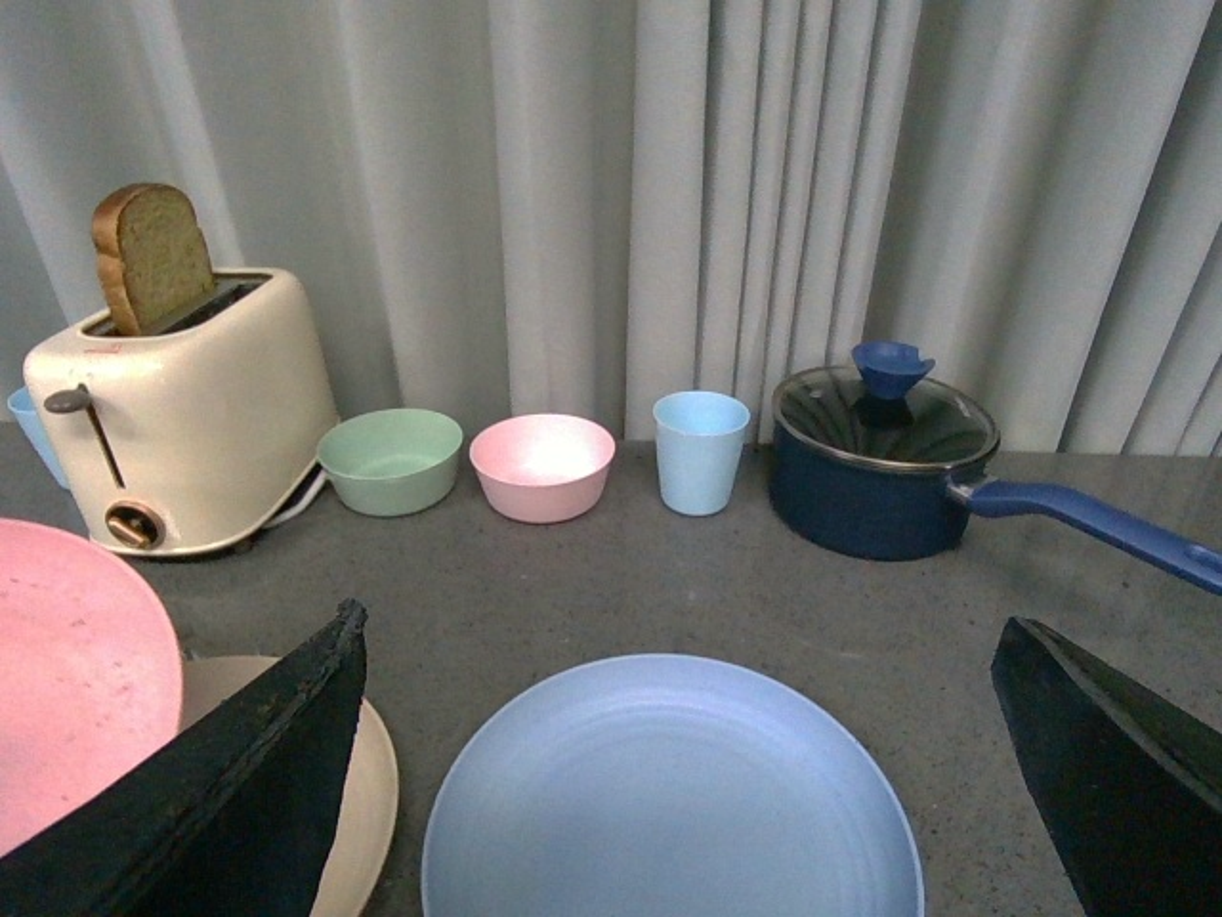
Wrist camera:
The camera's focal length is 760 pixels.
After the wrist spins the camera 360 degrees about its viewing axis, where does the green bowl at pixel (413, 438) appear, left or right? left
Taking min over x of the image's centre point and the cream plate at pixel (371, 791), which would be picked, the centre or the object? the object
